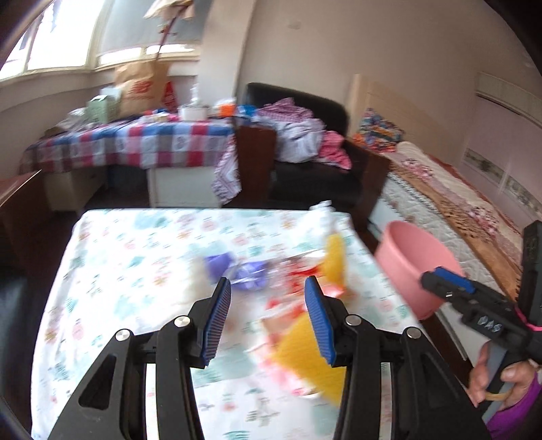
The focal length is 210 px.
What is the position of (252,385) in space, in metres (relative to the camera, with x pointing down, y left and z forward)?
(0.147, 0.016, 0.157)

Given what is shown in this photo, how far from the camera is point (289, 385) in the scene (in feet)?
0.53

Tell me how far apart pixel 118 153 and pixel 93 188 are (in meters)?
0.52

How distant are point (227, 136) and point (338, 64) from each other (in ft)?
4.16

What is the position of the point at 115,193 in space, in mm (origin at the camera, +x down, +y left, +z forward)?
(-257, 1077, 1157)

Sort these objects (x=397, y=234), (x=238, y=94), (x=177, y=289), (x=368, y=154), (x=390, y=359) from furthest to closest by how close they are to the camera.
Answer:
(x=238, y=94), (x=368, y=154), (x=397, y=234), (x=177, y=289), (x=390, y=359)

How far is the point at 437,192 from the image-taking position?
3.106ft

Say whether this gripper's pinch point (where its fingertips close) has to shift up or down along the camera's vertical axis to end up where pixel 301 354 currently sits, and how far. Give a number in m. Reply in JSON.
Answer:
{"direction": "down", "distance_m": 0.062}

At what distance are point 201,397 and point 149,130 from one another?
96.1cm

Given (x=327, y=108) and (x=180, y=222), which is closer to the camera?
(x=180, y=222)

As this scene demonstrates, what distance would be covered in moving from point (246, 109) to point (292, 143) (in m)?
0.39

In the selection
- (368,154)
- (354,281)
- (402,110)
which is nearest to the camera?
(354,281)

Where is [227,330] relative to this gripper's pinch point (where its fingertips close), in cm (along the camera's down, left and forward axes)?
(7.3, 4.5, 7.2)

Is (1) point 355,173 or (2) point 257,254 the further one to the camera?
(1) point 355,173

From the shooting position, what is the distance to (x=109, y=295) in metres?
0.19

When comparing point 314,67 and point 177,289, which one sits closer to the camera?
point 177,289

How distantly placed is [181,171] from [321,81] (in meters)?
1.30

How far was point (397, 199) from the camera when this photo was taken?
3.533 ft

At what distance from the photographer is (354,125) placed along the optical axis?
1.46 meters

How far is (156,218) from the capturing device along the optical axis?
312 mm

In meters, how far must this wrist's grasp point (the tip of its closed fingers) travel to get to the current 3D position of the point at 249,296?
0.13

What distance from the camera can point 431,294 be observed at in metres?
0.26

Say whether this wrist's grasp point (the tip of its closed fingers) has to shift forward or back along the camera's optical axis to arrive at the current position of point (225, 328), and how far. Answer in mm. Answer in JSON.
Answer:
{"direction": "forward", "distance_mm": 73}

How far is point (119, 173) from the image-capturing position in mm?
1206

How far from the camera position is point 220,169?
905mm

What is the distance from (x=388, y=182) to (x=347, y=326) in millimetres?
1327

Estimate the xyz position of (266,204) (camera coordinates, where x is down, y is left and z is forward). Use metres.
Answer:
(-0.129, 0.014, 1.046)
